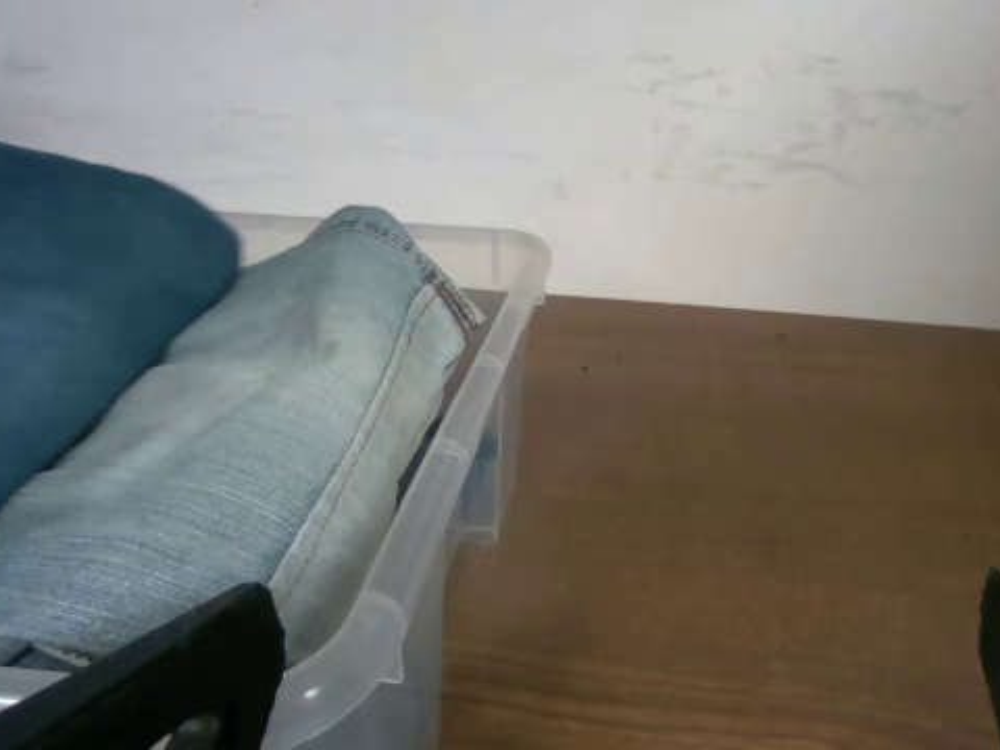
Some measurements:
- In your own frame, how far and which ways do you need to move to touch the container at pixel column 388, row 638?
- 0.045 metres left, 0.039 metres down and 0.033 metres forward to reach the container at pixel column 388, row 638.
